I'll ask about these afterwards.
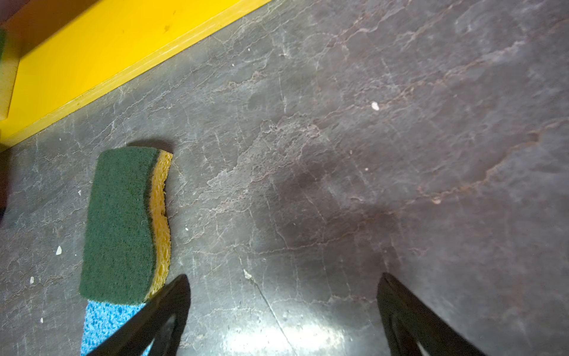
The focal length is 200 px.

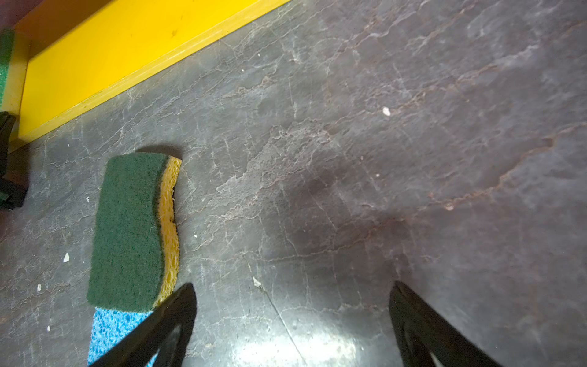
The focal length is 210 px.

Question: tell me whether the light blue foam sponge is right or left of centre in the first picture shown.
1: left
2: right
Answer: 1

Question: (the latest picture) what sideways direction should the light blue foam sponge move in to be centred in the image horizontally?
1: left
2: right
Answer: 2

